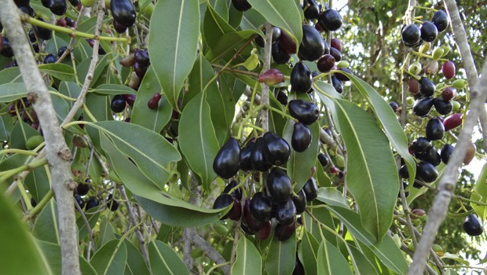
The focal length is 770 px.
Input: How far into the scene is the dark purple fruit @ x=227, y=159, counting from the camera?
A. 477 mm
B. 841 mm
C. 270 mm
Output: A.
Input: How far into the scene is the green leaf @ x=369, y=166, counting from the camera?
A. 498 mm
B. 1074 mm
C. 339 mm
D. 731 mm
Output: A.
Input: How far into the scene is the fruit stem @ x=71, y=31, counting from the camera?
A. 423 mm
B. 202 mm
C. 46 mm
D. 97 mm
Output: A.
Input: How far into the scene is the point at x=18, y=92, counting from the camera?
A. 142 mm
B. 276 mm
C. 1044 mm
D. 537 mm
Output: D.
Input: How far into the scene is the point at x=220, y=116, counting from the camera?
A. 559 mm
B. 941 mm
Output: A.
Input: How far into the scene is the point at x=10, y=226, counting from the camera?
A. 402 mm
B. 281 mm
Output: B.
